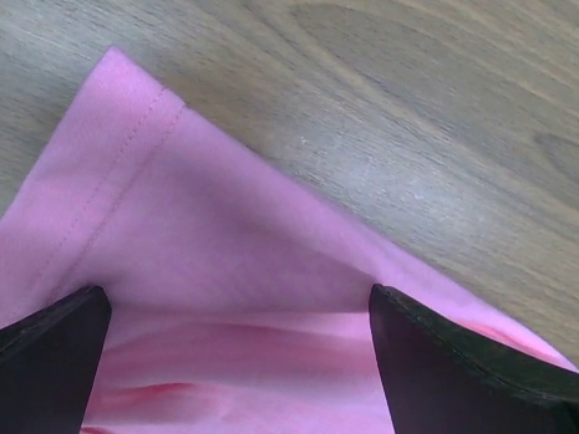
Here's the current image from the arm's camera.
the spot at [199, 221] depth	14.9 centimetres
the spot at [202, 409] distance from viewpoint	16.1 centimetres
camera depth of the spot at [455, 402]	9.0 centimetres
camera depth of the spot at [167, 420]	15.9 centimetres
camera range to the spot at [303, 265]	15.9 centimetres
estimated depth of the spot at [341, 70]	15.2 centimetres
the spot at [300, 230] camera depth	15.6 centimetres
